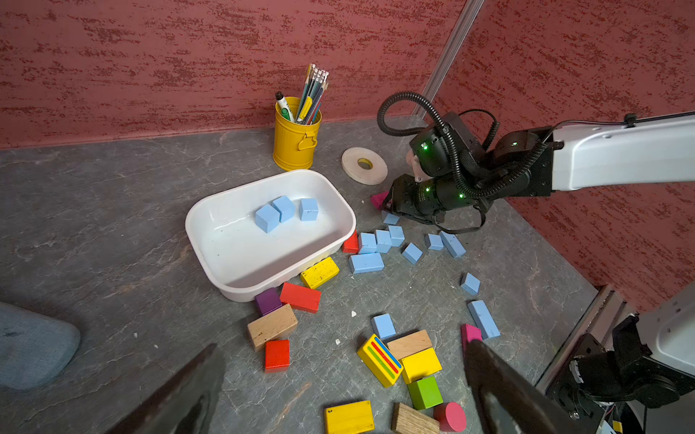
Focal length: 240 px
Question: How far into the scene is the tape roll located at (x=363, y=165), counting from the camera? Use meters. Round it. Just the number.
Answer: 0.63

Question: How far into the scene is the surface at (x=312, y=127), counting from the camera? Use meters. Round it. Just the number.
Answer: 0.47

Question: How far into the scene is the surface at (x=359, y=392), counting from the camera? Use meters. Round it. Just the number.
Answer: 0.33

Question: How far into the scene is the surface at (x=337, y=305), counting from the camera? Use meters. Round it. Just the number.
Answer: 0.40

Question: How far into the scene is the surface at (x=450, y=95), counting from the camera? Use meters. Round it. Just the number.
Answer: 0.83

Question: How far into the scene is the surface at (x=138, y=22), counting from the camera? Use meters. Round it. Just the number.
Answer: 0.38

